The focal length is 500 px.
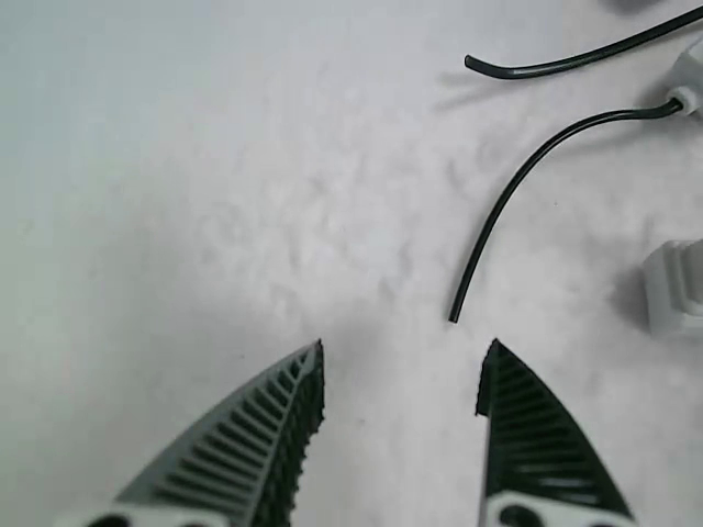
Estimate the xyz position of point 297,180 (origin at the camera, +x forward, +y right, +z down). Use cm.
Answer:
(19.1, -1.7, -3.0)

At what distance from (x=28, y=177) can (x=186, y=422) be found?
127mm

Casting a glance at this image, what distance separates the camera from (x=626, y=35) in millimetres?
187

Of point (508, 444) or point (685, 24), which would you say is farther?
point (685, 24)

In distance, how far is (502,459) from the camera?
84mm

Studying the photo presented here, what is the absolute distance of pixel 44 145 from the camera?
215mm

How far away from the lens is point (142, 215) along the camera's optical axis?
0.197 m

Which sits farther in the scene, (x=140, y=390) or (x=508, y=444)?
(x=140, y=390)

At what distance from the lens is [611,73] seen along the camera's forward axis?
0.600 feet

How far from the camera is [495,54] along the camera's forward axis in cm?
19.3

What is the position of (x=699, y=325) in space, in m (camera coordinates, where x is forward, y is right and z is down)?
(0.143, 0.102, 0.019)

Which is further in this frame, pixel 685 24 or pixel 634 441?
pixel 685 24

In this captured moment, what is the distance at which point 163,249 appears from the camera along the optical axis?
0.191 m

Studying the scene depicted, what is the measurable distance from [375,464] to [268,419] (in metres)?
0.072

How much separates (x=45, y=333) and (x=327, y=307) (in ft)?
0.353

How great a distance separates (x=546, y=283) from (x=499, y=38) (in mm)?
98

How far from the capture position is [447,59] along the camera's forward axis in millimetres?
195
